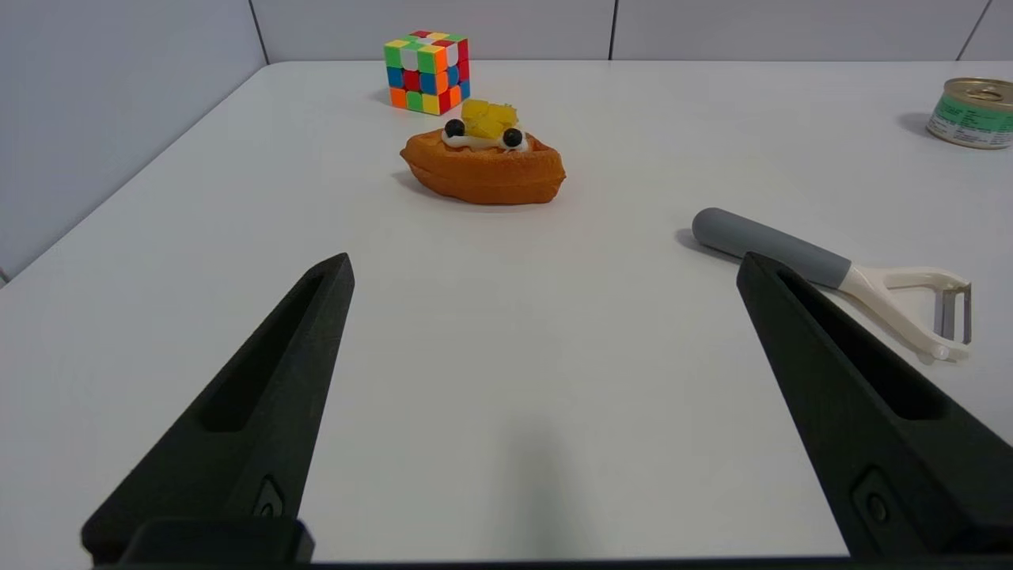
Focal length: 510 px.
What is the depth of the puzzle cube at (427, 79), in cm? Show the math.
True size ≈ 7.6 cm
Opposite edges: (427, 31), (427, 112)
Apparent size = 112 − 31 = 81 px
Distance from the camera = focal length × true size ÷ apparent size = 510 × 7.6 ÷ 81 = 47.9 cm
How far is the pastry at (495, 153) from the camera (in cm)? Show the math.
True size ≈ 6.4 cm
Opposite edges: (452, 197), (520, 129)
Apparent size = √((520 − 452)² + (197 − 129)²) = 96 px
Distance from the camera = focal length × true size ÷ apparent size = 510 × 6.4 ÷ 96 = 34.0 cm
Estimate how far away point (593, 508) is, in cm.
19.1
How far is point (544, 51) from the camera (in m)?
0.590
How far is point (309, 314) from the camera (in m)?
0.096
